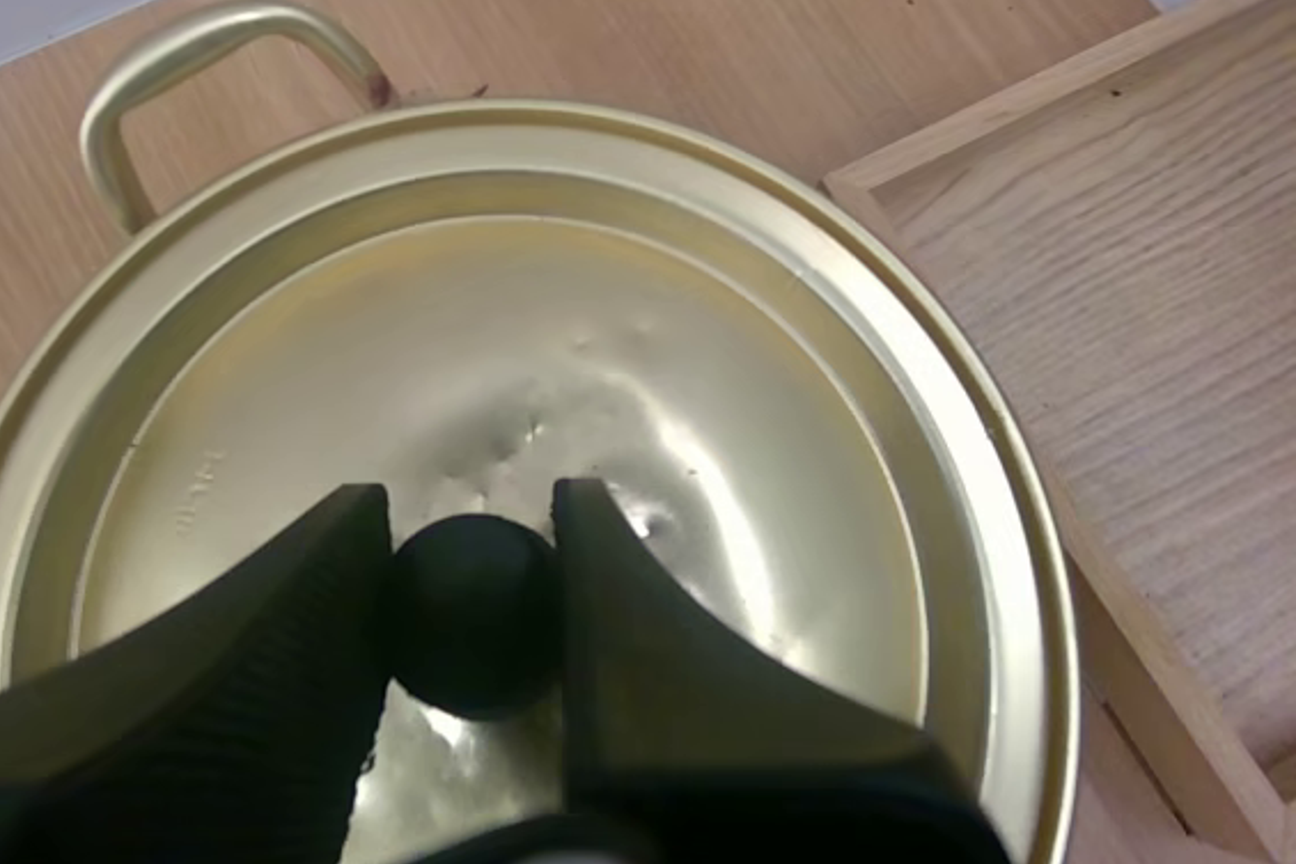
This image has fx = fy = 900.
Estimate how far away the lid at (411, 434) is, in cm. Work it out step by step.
Actual span ~ 16.0 cm
Edge pixels: (22, 376), (1052, 530)
Apparent span = sqrt((1052 - 22)**2 + (530 - 376)**2) = 1041 px
Distance = focal length * actual span / apparent span = 900 * 16.0 / 1041 = 13.8 cm
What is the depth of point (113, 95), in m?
0.146
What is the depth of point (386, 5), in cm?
25.9
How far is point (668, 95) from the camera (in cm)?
24.8
